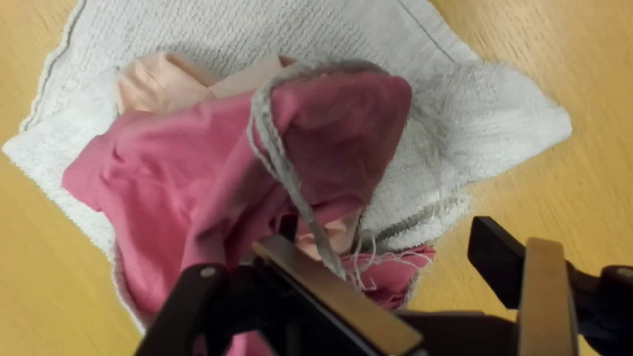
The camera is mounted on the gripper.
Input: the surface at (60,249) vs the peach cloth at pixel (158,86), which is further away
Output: The surface at (60,249).
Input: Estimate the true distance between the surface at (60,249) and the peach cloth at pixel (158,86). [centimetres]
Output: 19.1 centimetres.
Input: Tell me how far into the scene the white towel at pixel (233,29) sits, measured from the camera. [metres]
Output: 0.274 metres.
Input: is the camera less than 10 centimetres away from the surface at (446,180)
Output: No.
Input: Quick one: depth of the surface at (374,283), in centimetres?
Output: 28.2 centimetres.
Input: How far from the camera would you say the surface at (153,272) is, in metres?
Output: 0.201 metres.
